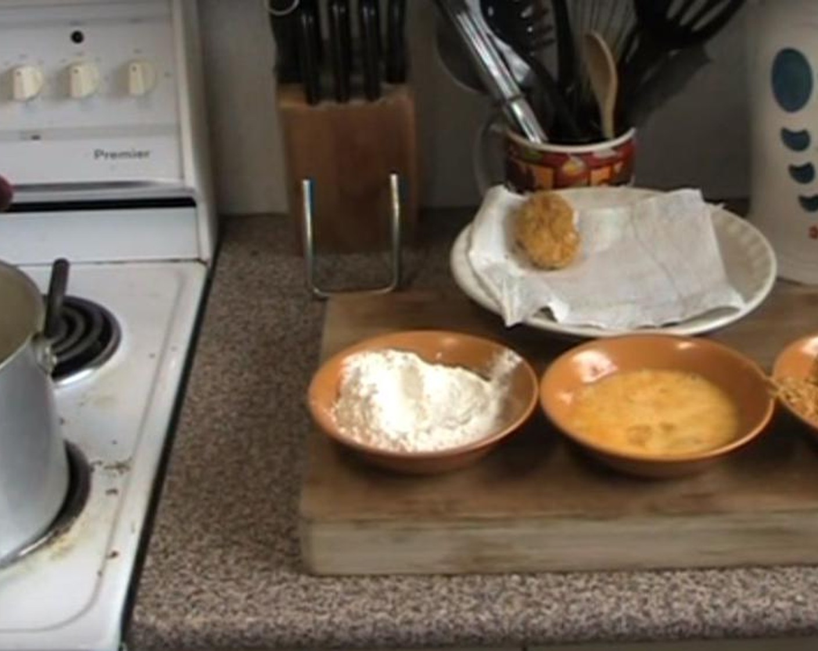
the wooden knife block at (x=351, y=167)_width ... 11 cm.
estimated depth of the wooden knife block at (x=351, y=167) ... 188 cm.
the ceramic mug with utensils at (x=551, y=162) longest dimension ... 14 cm.
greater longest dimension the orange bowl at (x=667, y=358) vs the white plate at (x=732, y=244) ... The white plate.
